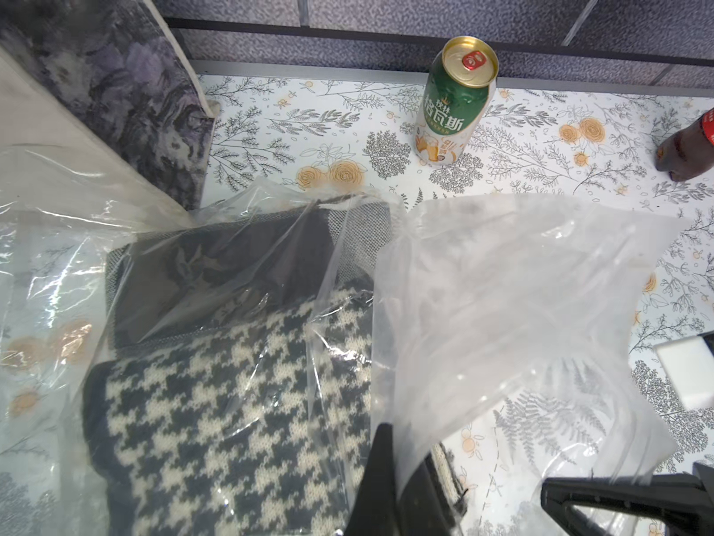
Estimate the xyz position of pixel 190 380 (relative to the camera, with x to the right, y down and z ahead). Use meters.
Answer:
(-0.107, 0.069, 0.210)

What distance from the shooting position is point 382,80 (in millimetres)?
400

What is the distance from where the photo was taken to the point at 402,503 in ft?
0.213

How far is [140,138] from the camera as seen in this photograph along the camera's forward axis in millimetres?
294

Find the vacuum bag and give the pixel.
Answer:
[512, 297]

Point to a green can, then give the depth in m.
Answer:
[460, 110], 0.272 m

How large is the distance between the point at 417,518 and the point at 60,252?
0.392 metres

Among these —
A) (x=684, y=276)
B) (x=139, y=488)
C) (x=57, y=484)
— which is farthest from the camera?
(x=684, y=276)

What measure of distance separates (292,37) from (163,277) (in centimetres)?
31.5

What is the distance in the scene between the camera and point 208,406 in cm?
20.7

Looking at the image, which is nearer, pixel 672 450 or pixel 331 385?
pixel 331 385

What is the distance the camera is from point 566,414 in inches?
11.83

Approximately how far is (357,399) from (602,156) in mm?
446

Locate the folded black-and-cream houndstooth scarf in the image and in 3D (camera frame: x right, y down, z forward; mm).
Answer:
(234, 418), at (-78, 91, 206)

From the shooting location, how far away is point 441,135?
0.305 metres

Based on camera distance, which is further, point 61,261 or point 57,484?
point 61,261

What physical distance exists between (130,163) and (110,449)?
0.211 m

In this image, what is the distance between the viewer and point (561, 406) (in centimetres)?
30.4

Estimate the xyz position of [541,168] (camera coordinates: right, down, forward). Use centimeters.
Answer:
(24.6, -12.3, 37.3)

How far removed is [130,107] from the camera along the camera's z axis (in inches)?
11.01
